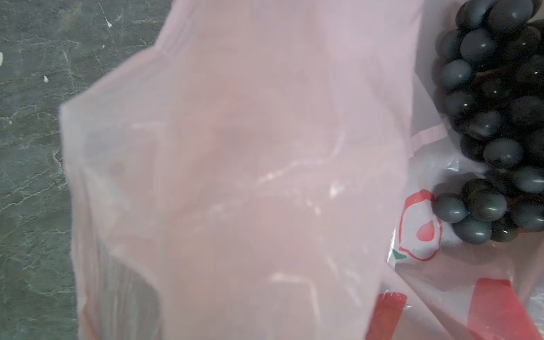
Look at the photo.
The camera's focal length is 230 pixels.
How much distance separates the camera from point (x=528, y=159)?
a) 0.131 meters
b) 0.058 meters
c) 0.087 meters
=> a) 0.131 meters
In terms of depth, which comes first from the camera: point (x=425, y=283) or point (x=4, y=77)?
a) point (x=425, y=283)
b) point (x=4, y=77)
=> a) point (x=425, y=283)
Could you estimate how far point (x=5, y=277) is from the camera?
a) 0.260 meters
b) 0.141 meters
=> b) 0.141 meters
Estimate how far from the lens point (x=55, y=86) is.
a) 0.290 meters
b) 0.162 meters
=> b) 0.162 meters
Give the depth of point (x=21, y=187) relative to the camera.
a) 0.150 meters
b) 0.288 meters
=> a) 0.150 meters
Distance from camera to point (x=24, y=41): does it exceed 0.081 meters?
a) No
b) Yes
=> b) Yes
